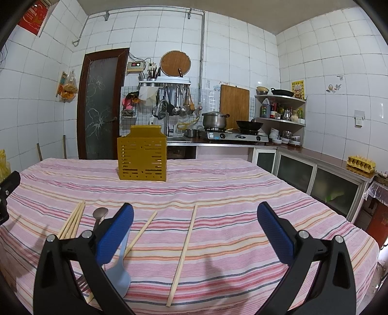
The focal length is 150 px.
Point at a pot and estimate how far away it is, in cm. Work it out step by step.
Location: (214, 120)
Endpoints: (203, 119), (226, 120)
Apparent size = sqrt((226 - 203)^2 + (120 - 119)^2) = 23 px
Physical size ≈ 23.0 cm
Distance from the camera = focal length * physical size / apparent size = 150 * 23.0 / 23 = 150.0 cm
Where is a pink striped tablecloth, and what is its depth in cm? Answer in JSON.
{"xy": [230, 194], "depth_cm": 36.2}
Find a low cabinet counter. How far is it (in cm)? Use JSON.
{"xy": [315, 167], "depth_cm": 95.4}
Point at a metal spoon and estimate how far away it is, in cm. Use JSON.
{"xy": [100, 214], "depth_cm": 23.8}
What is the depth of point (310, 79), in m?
1.30
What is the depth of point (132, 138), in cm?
40.6
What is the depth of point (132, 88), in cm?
149.8
